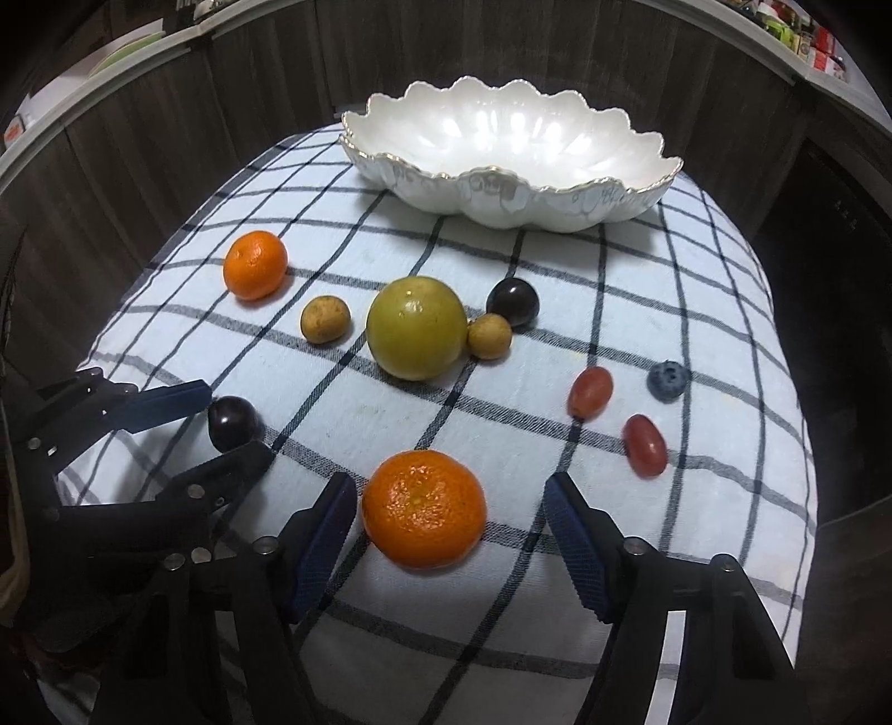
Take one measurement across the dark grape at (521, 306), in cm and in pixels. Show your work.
Real span ≈ 2.7 cm
Endpoints: (493, 288), (537, 316)
Apparent span = sqrt((537 - 493)^2 + (316 - 288)^2) = 52 px
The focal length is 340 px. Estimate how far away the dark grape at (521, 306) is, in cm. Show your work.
Distance = focal length * real span / apparent span = 340 * 2.7 / 52 = 17.7 cm
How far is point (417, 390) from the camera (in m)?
0.163
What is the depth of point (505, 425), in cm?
15.4
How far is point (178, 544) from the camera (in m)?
0.076
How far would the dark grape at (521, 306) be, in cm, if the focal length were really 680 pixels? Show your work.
Distance = focal length * real span / apparent span = 680 * 2.7 / 52 = 35.3 cm
